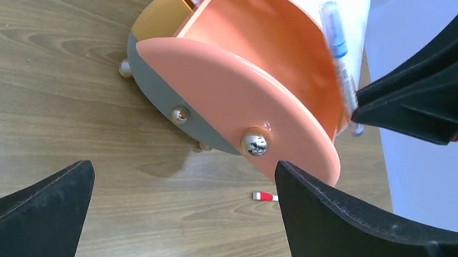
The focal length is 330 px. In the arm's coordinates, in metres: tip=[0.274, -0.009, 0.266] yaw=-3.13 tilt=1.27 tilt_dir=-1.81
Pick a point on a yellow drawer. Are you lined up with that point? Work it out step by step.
Yellow drawer: at (156, 14)
Where the gripper would land if it went straight down: (42, 201)
Gap right in the image ≈ 0.042 m
Gap up in the image ≈ 0.162 m
Image right, in the arm's axes = (cos(yaw), sin(yaw)) = (cos(-3.13), sin(-3.13)) = (-1.000, -0.012)
Image up, in the arm's axes = (-sin(yaw), cos(yaw)) = (0.012, -1.000)
Move = gap right · image right + gap up · image up = 0.042 · (-1.000, -0.012) + 0.162 · (0.012, -1.000) = (-0.040, -0.163) m
Target = tip + move = (0.274, -0.009) + (-0.040, -0.163) = (0.234, -0.172) m
Length of the move = √((-0.040)² + (-0.163)²) = 0.168 m
Lined up (within 0.02 m)? 0.168 ≥ 0.02, so no
